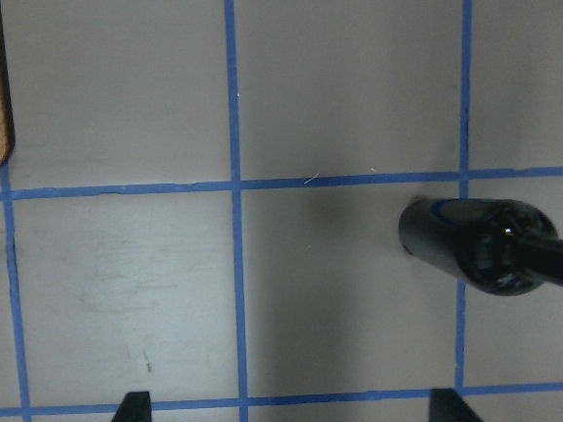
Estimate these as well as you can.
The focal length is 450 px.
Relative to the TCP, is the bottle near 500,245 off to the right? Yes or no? yes
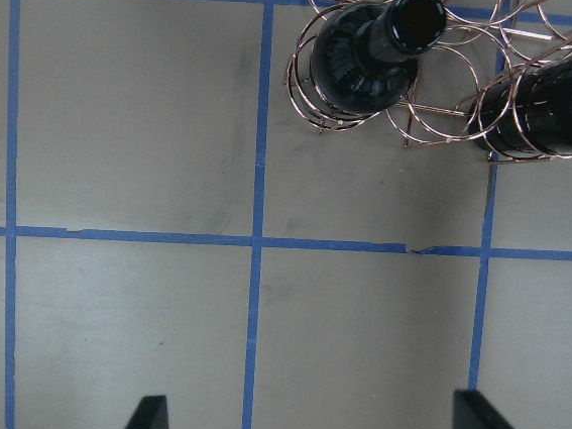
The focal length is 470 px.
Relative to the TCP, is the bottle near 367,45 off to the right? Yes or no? yes
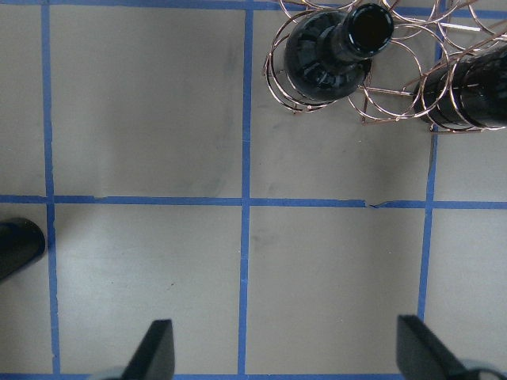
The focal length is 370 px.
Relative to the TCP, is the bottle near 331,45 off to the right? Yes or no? yes
